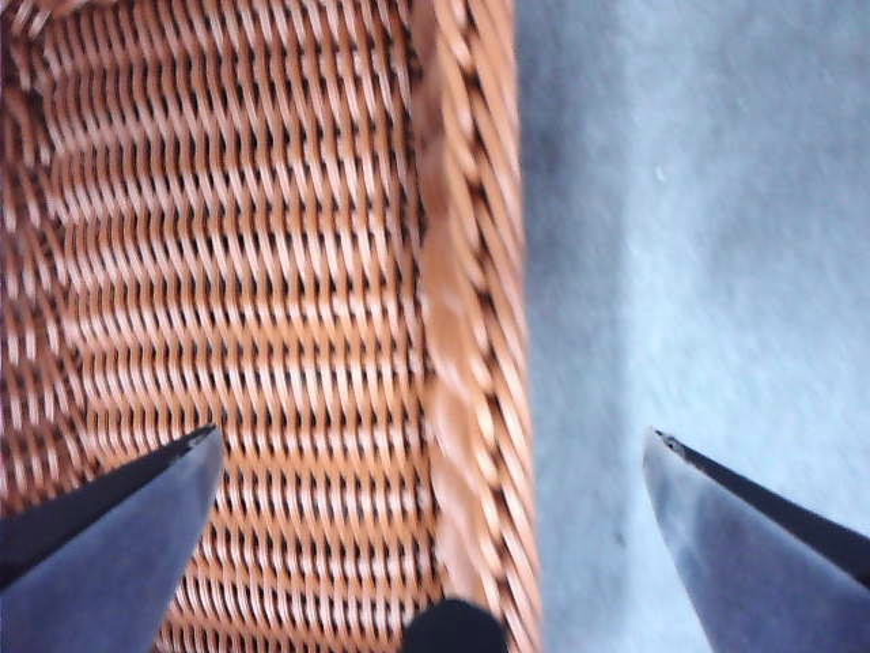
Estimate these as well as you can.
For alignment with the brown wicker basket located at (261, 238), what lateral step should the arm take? 2.3 in to the left
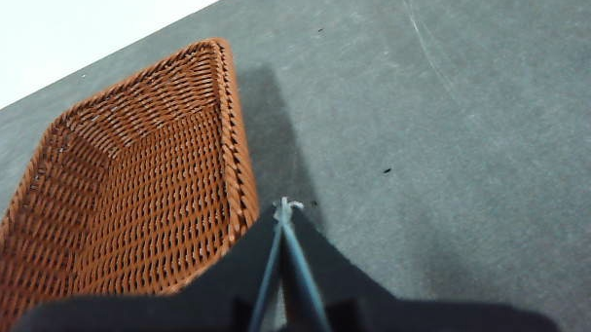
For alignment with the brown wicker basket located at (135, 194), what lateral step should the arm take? 5.0 in to the left
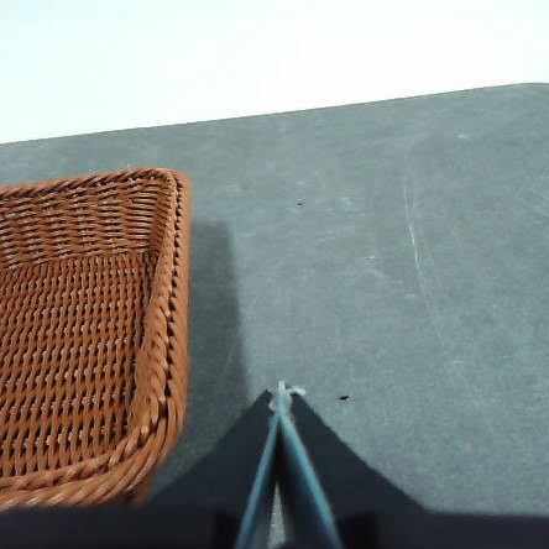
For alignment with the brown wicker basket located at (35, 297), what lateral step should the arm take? 6.6 in to the left
